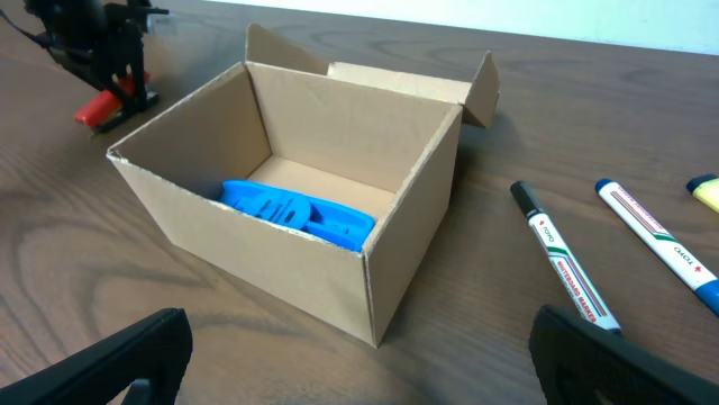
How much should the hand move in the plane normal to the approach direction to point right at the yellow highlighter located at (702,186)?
right: 0.269 m, down: 0.035 m
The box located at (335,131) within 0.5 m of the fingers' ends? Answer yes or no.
yes
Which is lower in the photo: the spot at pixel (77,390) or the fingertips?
the spot at pixel (77,390)
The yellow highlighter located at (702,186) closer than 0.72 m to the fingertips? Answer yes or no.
yes
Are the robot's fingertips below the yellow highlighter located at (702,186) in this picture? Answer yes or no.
yes
